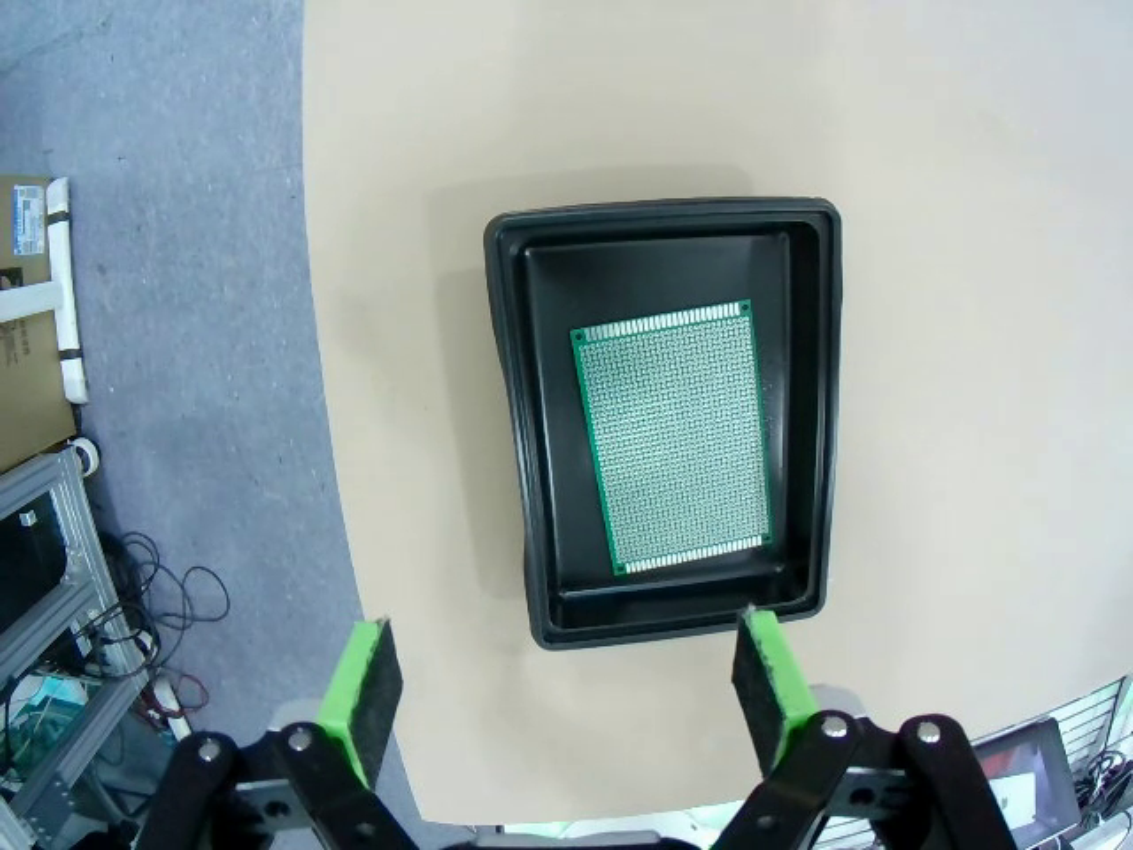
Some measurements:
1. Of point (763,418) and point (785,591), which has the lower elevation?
point (763,418)
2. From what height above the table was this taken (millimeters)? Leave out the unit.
270
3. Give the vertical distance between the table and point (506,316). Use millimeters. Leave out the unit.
33
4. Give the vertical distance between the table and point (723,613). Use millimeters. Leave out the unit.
27
